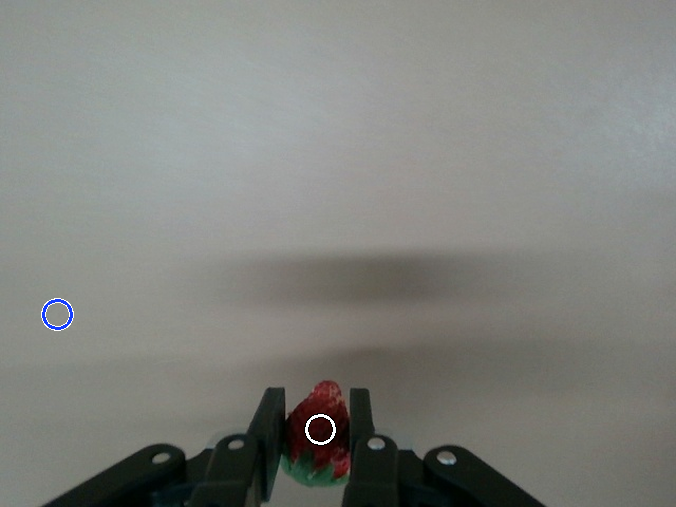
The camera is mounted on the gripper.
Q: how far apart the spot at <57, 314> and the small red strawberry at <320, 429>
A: 191 millimeters
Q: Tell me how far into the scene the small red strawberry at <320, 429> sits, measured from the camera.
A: 143 millimeters
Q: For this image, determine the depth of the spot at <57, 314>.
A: 241 millimeters
